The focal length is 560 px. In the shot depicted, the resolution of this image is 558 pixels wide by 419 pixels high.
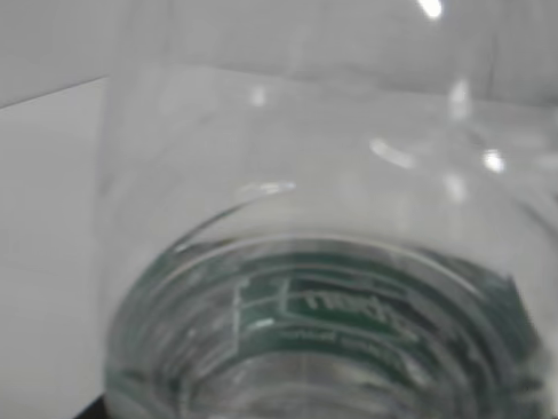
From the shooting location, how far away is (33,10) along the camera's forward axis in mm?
483

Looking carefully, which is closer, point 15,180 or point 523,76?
point 15,180

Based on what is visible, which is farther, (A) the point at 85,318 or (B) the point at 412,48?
(B) the point at 412,48

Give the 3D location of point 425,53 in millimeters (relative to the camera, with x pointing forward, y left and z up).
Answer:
(492, -129, 137)

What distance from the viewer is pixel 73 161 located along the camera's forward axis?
35.7cm

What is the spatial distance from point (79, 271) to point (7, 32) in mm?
306

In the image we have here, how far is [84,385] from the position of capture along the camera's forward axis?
0.613ft

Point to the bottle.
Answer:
[342,305]

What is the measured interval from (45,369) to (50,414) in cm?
2.2

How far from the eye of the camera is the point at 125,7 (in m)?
0.575

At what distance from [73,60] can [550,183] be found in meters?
0.422

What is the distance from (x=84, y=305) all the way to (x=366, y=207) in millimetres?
163

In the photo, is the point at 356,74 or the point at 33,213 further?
the point at 356,74

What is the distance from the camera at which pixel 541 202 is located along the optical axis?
33.3cm

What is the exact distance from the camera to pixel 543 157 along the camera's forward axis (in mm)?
400

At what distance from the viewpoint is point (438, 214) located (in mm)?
315

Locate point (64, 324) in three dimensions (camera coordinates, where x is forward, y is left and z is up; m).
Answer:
(0.214, 0.080, -0.043)

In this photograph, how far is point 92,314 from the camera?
0.220 metres
